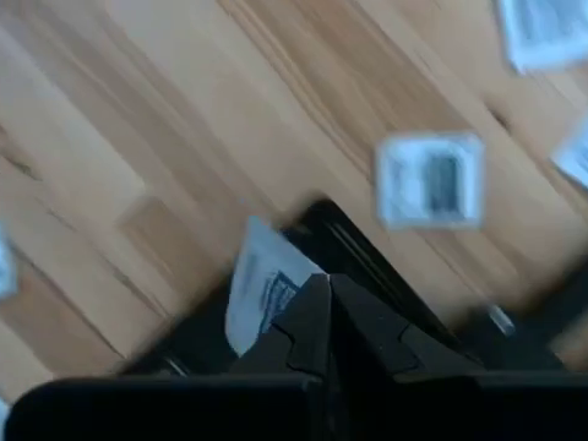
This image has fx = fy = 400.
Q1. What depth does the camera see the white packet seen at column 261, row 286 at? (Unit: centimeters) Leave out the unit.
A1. 22.9

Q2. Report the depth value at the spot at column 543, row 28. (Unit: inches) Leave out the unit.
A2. 8.3

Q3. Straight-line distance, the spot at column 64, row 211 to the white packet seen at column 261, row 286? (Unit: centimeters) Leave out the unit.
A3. 12.9

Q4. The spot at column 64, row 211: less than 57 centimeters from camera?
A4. Yes.

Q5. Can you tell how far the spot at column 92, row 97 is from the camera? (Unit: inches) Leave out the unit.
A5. 9.1

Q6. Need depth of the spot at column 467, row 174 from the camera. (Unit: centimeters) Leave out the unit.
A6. 22.0

